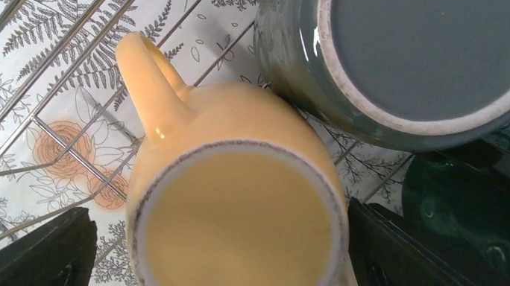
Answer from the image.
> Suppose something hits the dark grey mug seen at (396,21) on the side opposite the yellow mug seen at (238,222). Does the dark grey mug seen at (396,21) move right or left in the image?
left
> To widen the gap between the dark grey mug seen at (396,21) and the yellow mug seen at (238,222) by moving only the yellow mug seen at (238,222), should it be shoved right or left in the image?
left
